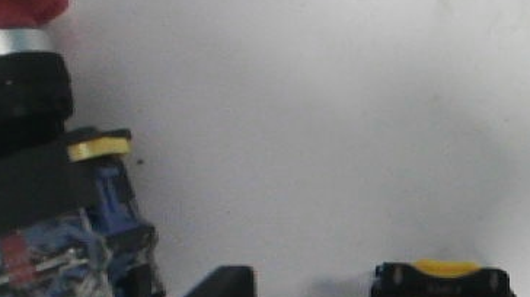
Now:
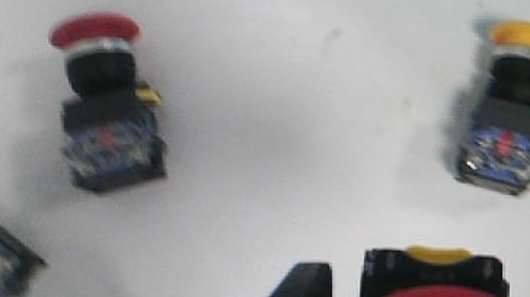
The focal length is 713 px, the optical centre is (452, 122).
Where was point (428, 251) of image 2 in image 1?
moved
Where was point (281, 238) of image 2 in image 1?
out of view
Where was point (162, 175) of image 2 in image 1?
[156, 293]
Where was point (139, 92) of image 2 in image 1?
[76, 149]
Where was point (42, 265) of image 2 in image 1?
out of view
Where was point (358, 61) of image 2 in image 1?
[517, 24]
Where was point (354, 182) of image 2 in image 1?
out of view
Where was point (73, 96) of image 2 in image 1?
out of view
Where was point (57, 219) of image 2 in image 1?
out of view
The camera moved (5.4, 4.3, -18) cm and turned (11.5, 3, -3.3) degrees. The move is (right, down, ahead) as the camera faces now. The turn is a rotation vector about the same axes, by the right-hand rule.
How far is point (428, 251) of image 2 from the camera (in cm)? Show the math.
Match in image 1: it moved, so can't triangulate
Depth by eye: about 11.3 cm
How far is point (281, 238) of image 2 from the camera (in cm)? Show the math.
Match in image 1: out of view, so can't triangulate
Depth by eye: about 33.2 cm
